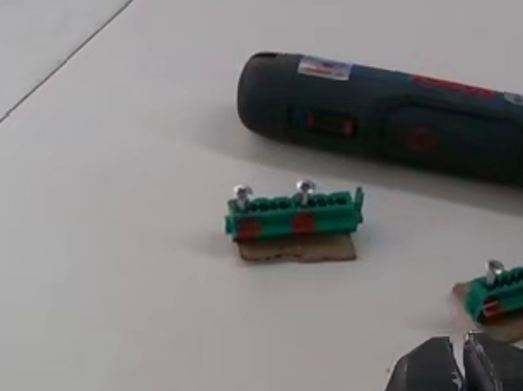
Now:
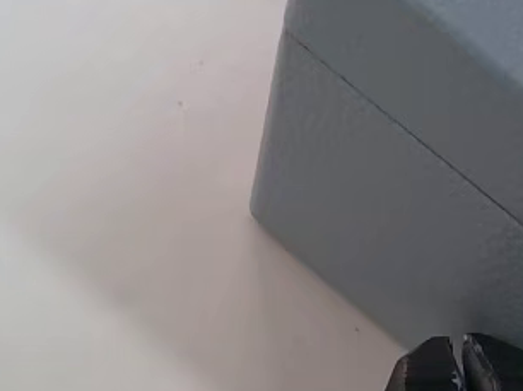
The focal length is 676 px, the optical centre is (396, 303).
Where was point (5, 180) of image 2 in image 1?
out of view
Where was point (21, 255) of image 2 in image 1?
out of view
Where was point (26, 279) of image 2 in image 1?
out of view
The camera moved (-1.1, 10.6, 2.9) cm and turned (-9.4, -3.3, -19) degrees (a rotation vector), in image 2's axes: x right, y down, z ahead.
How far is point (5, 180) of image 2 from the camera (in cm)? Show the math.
Same point in image 1: out of view, so can't triangulate
Depth ≈ 10.3 cm
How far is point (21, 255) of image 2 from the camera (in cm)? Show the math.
Same point in image 1: out of view, so can't triangulate
Depth ≈ 9.9 cm
